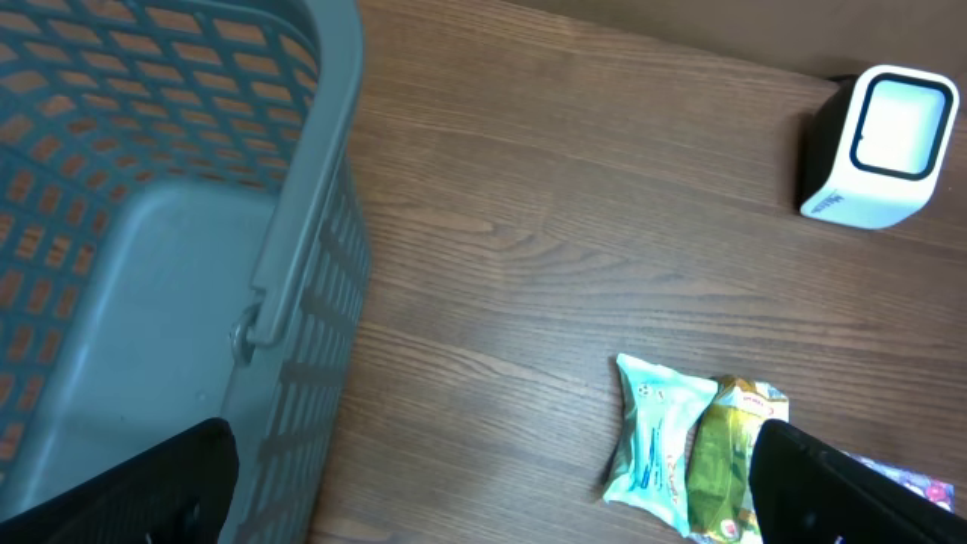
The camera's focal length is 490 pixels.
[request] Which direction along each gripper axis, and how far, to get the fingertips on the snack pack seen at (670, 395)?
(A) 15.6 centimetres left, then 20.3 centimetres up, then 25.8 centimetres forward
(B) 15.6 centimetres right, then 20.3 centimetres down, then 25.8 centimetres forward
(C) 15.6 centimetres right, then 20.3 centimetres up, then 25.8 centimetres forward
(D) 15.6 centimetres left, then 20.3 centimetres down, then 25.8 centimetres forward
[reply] B
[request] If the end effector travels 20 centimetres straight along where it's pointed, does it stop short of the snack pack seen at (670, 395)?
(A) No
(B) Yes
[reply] B
